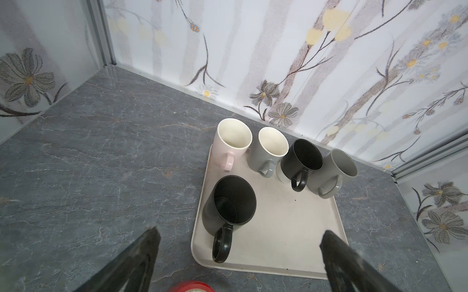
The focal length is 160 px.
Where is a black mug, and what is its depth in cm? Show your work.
Position in the image: (303, 154)
Opposite edges: (287, 178), (315, 146)
Size in pixels = √((315 - 287)² + (178 - 146)²) = 43 px
Physical size ≈ 10.7 cm
Depth = focal length · physical size / size in pixels = 160 · 10.7 / 43 = 39.8 cm
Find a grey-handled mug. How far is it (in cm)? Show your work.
Position in the image: (325, 180)
Opposite edges: (312, 191), (350, 157)
Size in pixels = √((350 - 312)² + (191 - 157)²) = 51 px
Physical size ≈ 13.1 cm
Depth = focal length · physical size / size in pixels = 160 · 13.1 / 51 = 41.1 cm
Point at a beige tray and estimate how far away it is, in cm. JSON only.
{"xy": [275, 243], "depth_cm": 34.7}
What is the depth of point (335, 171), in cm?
39.3
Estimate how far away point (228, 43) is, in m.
0.455
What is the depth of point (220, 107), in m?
0.538
